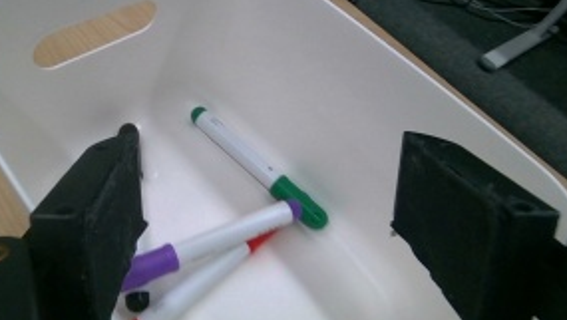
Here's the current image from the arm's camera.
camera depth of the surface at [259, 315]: 28.2 cm
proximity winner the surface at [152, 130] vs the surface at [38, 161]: the surface at [38, 161]
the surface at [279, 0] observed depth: 25.7 cm
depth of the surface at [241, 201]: 32.1 cm
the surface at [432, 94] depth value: 22.8 cm
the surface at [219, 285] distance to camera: 28.5 cm
